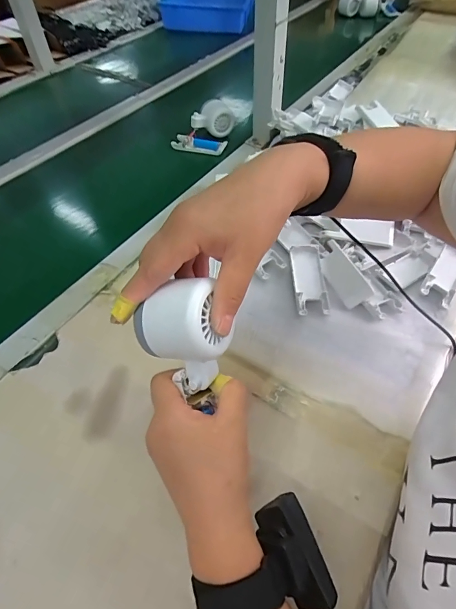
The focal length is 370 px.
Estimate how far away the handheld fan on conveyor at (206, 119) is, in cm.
73.1
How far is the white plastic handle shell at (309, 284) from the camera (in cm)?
48.7
